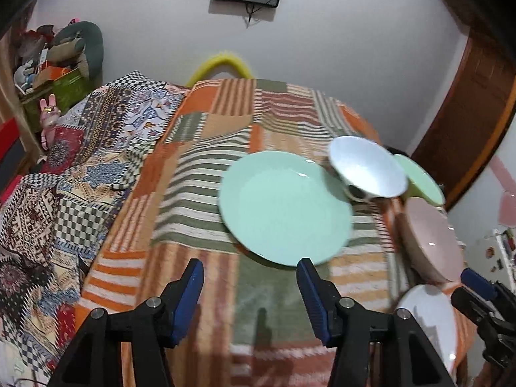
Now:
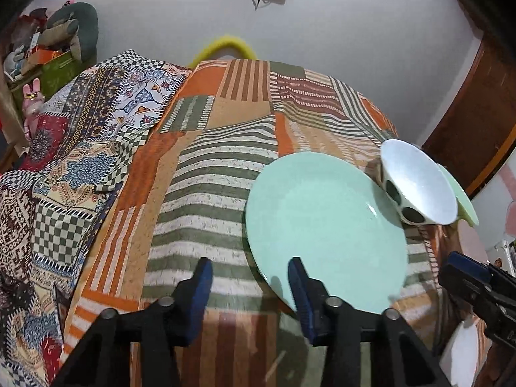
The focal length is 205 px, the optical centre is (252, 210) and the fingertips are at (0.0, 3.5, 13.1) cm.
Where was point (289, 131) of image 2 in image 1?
[261, 138]
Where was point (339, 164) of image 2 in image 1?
[292, 158]
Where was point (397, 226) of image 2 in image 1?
[344, 201]
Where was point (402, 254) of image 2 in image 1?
[345, 223]
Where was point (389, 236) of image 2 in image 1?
[334, 210]
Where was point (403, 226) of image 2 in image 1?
[352, 202]
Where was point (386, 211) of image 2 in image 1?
[334, 191]
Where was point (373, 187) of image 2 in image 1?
[323, 174]
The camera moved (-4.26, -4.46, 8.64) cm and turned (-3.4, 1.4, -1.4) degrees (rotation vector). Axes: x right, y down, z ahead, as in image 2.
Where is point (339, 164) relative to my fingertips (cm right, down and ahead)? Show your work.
In image 1: (292, 158)
Lens distortion: too large to triangulate
Depth ≈ 22.5 cm
Right of the camera ≈ 10.5 cm
Down from the camera ≈ -5.5 cm
Offset = (right, down, depth) - fingertips = (10.5, -5.5, 22.5) - (0.0, 3.5, 13.1) = (10.5, -9.0, 9.4) cm
Is that point where the fingertips would close? no
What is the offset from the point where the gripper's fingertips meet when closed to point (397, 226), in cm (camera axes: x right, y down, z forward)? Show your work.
In image 1: (344, 201)
Lens distortion: too large to triangulate
Depth ≈ 19.7 cm
Right of the camera ≈ 17.2 cm
Down from the camera ≈ 1.8 cm
Offset = (right, down, depth) - fingertips = (17.2, 1.8, 19.7) - (0.0, 3.5, 13.1) = (17.2, -1.7, 6.6) cm
Is that point where the fingertips would close? no
